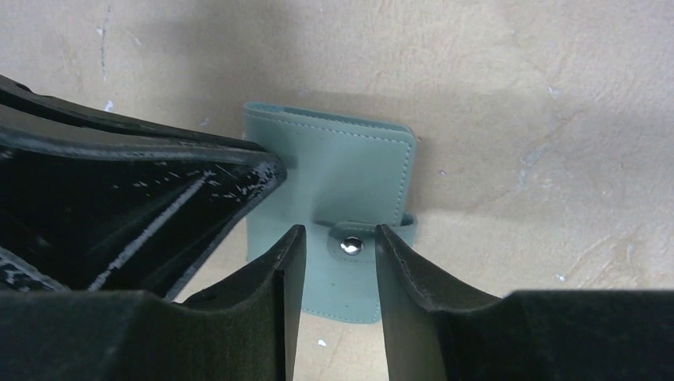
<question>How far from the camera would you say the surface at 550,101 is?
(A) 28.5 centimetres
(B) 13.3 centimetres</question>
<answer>B</answer>
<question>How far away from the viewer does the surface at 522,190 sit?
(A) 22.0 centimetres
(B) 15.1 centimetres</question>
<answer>B</answer>
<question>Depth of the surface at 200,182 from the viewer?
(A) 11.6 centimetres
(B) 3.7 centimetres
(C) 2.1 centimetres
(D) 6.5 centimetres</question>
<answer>A</answer>
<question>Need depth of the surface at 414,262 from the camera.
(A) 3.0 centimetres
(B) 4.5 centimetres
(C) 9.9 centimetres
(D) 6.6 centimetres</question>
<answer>C</answer>
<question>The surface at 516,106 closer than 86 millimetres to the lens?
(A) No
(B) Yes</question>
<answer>A</answer>
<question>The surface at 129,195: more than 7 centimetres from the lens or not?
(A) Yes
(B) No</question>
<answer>A</answer>
